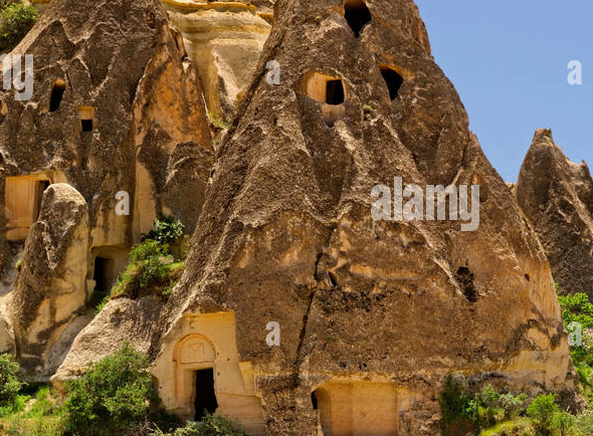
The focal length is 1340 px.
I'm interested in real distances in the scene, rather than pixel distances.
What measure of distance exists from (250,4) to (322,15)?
64.2 feet

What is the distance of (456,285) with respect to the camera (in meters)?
33.3

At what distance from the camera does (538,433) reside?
1181 inches

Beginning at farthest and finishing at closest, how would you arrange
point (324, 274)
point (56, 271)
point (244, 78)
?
point (244, 78) > point (56, 271) > point (324, 274)

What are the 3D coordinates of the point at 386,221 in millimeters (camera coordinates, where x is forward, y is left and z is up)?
(33852, -2274, -88)

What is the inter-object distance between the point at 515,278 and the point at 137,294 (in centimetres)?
1081

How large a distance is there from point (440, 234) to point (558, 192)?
17.6 metres

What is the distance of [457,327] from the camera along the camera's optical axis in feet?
108

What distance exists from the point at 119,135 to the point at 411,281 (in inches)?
516

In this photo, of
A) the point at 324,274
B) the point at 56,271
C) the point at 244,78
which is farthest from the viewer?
the point at 244,78

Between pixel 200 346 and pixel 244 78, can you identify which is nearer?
pixel 200 346

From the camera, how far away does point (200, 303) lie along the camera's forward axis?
109ft

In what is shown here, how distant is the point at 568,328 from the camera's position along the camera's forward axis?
152 ft

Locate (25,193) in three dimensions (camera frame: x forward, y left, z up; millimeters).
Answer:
(42431, 8327, 750)

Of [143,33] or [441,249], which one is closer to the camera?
[441,249]

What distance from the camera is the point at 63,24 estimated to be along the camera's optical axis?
4443 centimetres

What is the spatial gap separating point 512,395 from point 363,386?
364 centimetres

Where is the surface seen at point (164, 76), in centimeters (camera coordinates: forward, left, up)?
(4383, 422, 454)

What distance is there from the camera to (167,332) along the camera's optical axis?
3406 centimetres

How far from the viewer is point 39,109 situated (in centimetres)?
4313

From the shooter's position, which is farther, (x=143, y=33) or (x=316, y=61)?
(x=143, y=33)

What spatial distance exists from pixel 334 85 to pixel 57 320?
10635mm

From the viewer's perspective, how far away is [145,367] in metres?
34.3
